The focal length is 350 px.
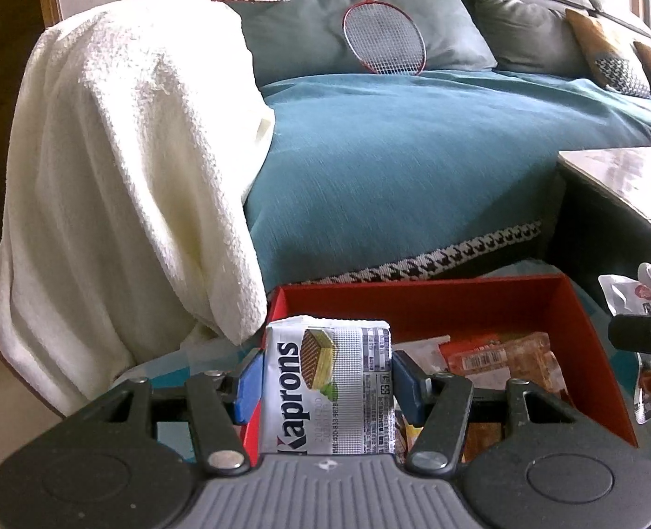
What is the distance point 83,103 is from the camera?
17.0cm

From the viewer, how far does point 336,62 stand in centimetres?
68.6

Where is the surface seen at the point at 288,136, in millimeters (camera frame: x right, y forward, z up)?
(-44, 395, 154)

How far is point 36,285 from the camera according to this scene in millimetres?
257

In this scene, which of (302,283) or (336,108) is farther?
(336,108)

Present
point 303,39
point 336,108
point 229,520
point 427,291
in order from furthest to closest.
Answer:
point 303,39, point 336,108, point 427,291, point 229,520

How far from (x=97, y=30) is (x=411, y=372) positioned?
0.30 m

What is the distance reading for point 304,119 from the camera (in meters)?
0.45

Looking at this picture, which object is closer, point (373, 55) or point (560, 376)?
point (560, 376)

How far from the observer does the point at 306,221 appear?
295 millimetres

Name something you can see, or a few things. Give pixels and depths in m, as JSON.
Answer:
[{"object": "red box", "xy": [584, 351], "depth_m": 0.235}]

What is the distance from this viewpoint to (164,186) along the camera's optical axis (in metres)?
0.23

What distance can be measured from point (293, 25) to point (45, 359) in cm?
78.8

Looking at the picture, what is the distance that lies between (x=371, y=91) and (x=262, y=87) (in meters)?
0.25

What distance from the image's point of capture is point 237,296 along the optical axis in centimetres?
26.9

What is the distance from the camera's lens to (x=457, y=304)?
1.015ft

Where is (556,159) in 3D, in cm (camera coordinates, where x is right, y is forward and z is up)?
(27.4, 33.2, 12.7)

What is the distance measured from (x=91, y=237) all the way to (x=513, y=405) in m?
0.31
